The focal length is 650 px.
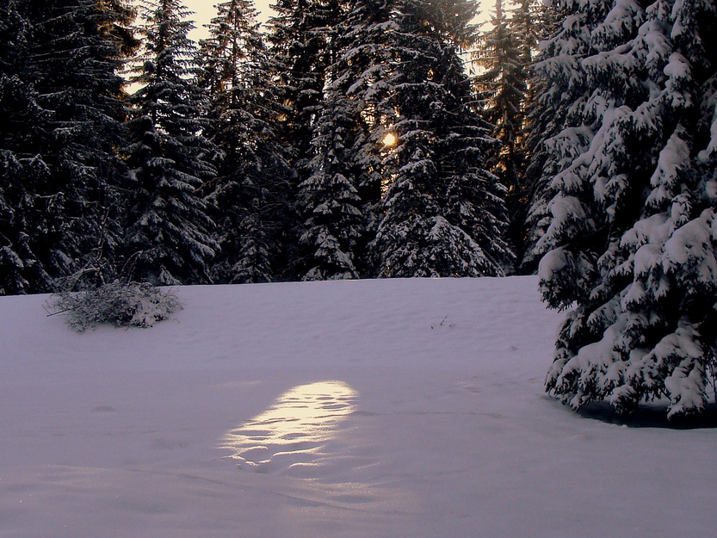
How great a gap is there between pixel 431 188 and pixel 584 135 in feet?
52.4

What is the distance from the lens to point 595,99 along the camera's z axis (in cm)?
704

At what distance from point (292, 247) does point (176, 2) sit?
11.7 m

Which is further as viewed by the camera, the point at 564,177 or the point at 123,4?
the point at 123,4

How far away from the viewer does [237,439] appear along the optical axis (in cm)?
561

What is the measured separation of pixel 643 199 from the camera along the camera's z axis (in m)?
6.78

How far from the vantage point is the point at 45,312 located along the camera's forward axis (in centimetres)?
1437

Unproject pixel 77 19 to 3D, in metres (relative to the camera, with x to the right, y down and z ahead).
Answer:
(-10.93, -9.69, 24.10)

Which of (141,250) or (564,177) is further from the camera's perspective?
(141,250)

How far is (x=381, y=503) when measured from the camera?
372 cm

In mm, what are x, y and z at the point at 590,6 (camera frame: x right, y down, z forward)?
(2517, -2852, 6863)

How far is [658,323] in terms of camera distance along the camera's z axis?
641 cm

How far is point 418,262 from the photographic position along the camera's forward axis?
2289cm

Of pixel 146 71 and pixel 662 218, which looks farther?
pixel 146 71

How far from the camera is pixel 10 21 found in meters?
20.7

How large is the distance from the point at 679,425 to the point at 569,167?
2.83 meters

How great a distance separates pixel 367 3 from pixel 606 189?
20902mm

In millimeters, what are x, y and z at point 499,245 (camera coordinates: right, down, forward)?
(5466, -951, 25316)

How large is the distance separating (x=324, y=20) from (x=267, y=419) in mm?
28021

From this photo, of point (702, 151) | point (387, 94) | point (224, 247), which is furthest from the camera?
point (224, 247)

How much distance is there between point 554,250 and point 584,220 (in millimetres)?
456

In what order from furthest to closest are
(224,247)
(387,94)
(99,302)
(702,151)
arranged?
1. (224,247)
2. (387,94)
3. (99,302)
4. (702,151)

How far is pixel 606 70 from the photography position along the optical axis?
6492mm
